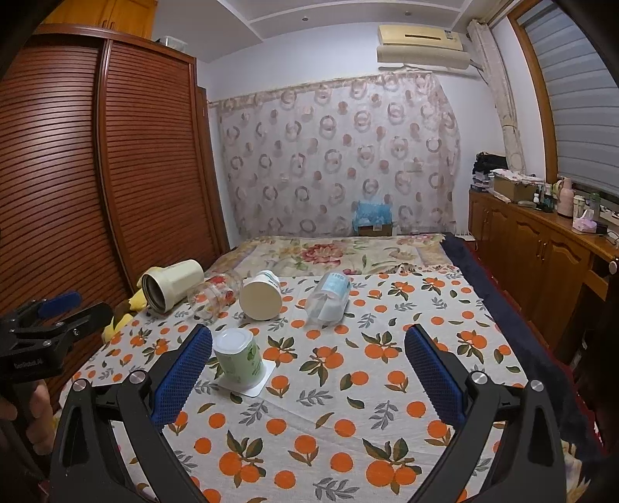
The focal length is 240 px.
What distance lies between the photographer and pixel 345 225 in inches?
88.72

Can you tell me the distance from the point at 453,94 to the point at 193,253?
253.4cm

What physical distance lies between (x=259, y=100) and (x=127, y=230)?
1.849m

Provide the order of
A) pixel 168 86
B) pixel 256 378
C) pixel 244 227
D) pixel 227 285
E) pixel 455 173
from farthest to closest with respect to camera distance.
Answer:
pixel 244 227 → pixel 455 173 → pixel 168 86 → pixel 227 285 → pixel 256 378

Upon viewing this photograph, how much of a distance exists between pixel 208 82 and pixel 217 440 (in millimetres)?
2974

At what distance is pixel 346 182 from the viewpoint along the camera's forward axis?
2.107 metres

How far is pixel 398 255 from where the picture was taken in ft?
3.980

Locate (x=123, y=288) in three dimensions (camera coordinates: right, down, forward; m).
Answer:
(-0.808, 0.120, 0.809)

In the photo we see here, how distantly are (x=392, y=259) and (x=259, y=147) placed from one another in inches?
67.35

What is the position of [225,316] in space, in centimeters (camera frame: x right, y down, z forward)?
(-15.0, 10.1, 40.6)

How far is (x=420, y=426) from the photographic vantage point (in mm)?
171

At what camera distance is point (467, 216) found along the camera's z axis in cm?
193.1

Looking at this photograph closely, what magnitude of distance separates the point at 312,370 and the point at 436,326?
19.0 cm

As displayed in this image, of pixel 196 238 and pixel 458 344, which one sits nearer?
pixel 458 344

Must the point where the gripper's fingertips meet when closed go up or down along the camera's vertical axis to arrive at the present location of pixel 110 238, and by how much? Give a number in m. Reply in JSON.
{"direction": "up", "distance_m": 0.129}

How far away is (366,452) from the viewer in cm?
16.0

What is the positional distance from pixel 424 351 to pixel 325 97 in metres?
2.319

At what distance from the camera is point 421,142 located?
5.821 feet

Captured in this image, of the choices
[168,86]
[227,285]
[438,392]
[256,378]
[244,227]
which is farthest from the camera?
[244,227]

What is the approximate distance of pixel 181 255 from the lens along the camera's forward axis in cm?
116.7

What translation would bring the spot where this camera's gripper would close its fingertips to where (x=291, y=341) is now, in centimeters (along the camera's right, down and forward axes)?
(-2.4, 7.9, 20.0)

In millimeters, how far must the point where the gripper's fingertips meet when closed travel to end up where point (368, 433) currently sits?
150

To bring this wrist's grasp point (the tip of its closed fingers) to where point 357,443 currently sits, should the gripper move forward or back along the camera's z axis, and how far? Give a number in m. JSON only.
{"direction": "forward", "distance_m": 0.042}

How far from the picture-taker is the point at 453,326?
295 mm

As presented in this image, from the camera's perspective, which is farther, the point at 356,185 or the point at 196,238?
the point at 356,185

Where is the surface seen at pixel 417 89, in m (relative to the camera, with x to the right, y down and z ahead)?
(0.991, -1.554, 1.582)
